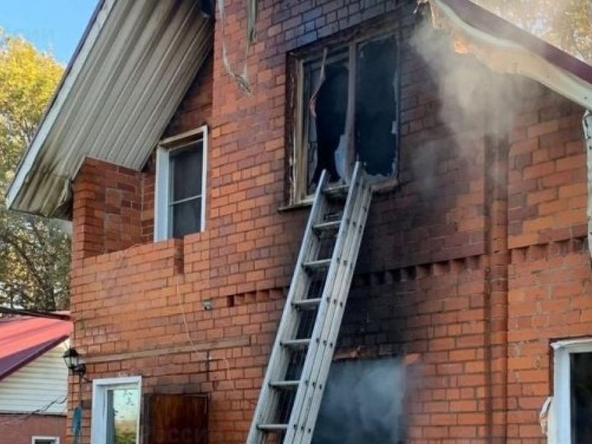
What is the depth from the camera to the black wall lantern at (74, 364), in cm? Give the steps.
Opposite edges: (67, 349), (83, 377)
Real size across the line of sight: about 34.9 cm
Size in the image = sqrt((83 - 67)^2 + (377 - 349)^2) = 32 px
Focal length: about 890 px
Depth = focal length * real size / size in the image = 890 * 34.9 / 32 = 970.7 cm
